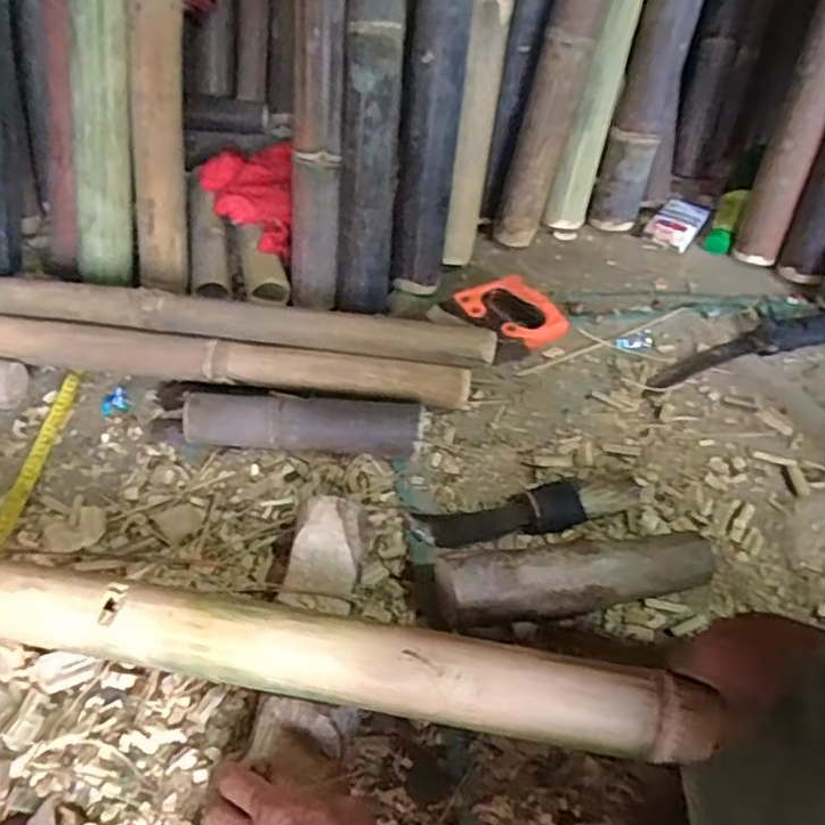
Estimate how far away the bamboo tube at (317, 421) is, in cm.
78.1
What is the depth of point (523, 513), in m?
0.707
